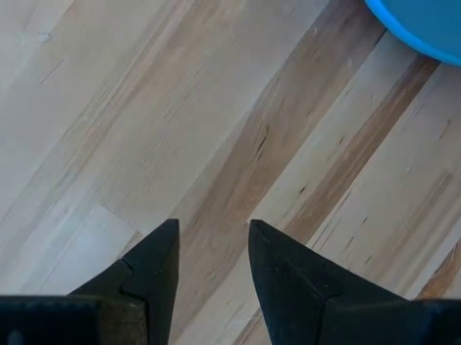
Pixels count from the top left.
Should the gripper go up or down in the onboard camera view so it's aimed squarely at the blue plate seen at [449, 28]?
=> up
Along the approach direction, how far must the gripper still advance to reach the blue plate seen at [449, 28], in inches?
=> 5.1 inches
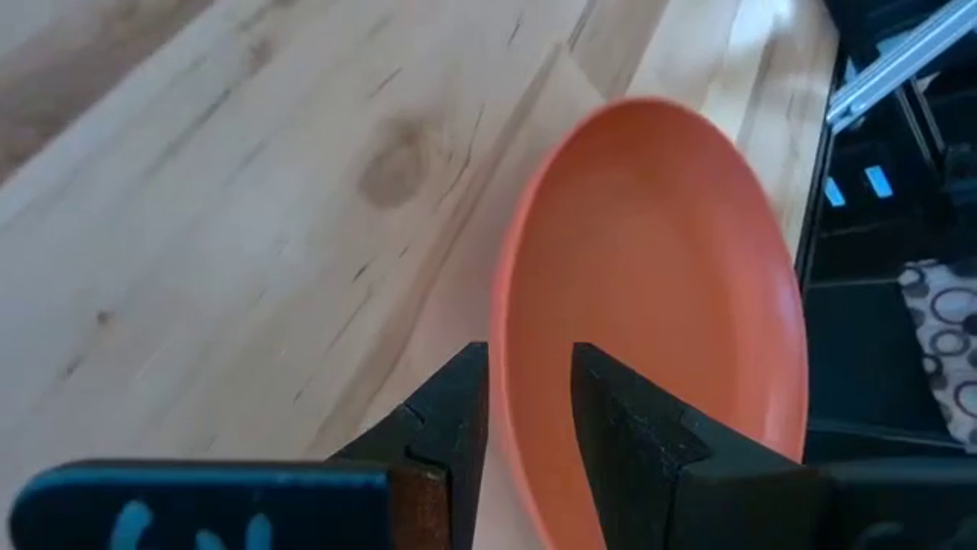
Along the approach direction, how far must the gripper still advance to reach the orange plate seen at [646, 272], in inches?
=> 4.5 inches
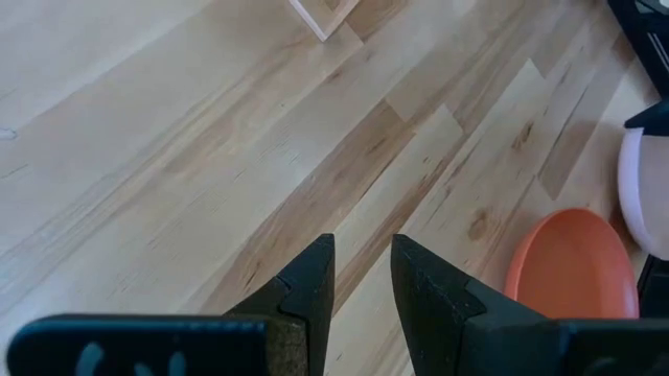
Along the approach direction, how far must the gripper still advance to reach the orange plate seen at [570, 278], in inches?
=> 8.6 inches
